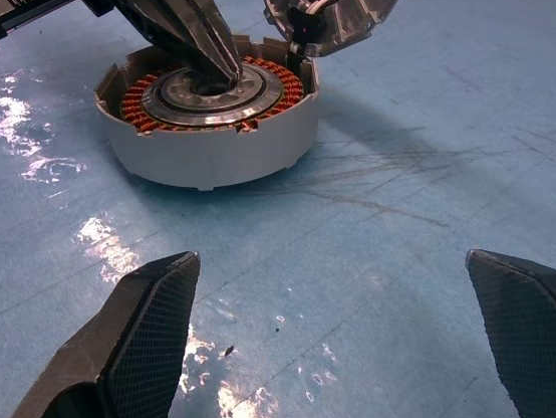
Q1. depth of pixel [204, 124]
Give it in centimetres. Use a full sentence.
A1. Along the camera's viewing axis, pixel [204, 124] is 16.2 cm out.

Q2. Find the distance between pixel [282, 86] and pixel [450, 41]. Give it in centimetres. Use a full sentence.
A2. Going straight from pixel [282, 86] to pixel [450, 41] covers 17.6 cm.

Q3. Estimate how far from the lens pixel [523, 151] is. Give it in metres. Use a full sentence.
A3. In this image, the depth of pixel [523, 151] is roughly 0.192 m.

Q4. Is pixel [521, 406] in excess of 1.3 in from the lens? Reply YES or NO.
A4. YES.

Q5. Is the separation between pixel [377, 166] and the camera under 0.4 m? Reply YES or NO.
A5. YES.

